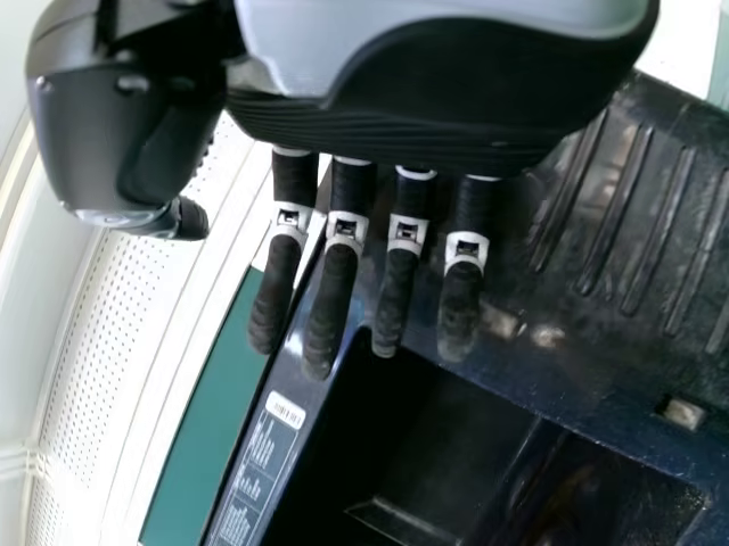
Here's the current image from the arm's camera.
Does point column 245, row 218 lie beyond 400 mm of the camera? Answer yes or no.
yes
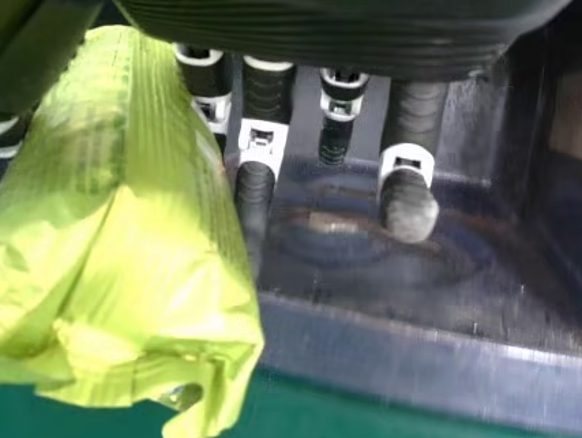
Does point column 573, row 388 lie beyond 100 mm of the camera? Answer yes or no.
yes
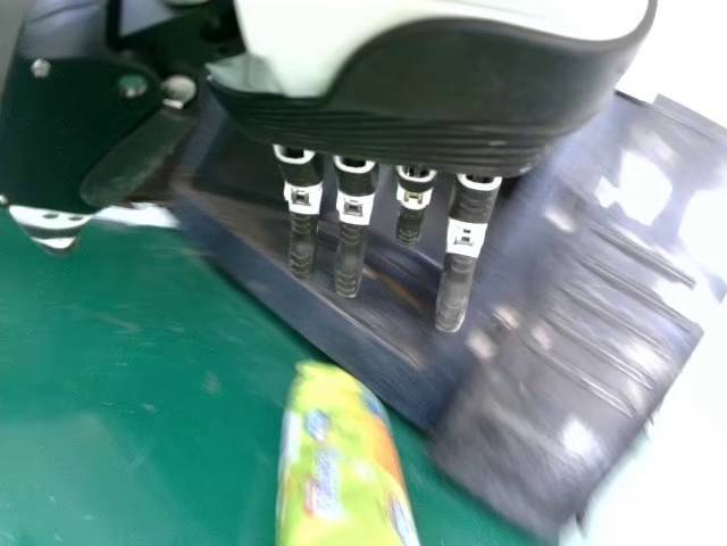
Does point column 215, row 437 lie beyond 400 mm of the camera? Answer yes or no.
no
